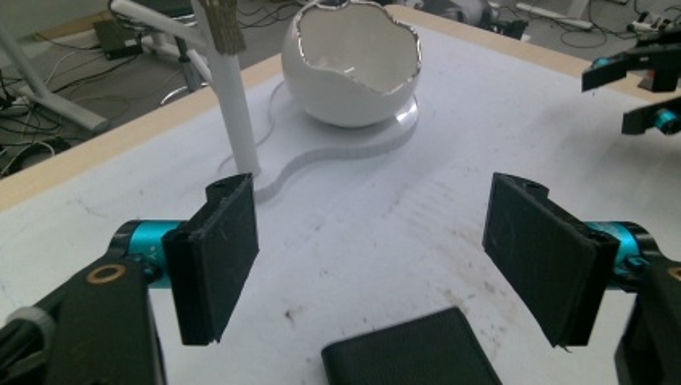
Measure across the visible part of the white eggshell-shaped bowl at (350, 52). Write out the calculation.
Actual size ≈ 13.1 cm
Edge pixels: (283, 64), (420, 64)
Apparent size = 420 - 283 = 137 px
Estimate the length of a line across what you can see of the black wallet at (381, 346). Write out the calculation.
Actual size ≈ 9.2 cm
Edge pixels: (326, 346), (481, 346)
Apparent size = 481 - 326 = 155 px
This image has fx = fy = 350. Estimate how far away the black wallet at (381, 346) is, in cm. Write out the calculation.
Depth = focal length × actual size / apparent size = 350 × 9.2 / 155 = 20.8 cm
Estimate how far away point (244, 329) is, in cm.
22.8
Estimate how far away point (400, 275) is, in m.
0.258
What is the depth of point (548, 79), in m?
0.464
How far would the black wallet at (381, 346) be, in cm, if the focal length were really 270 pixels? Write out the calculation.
Depth = focal length × actual size / apparent size = 270 × 9.2 / 155 = 16.0 cm
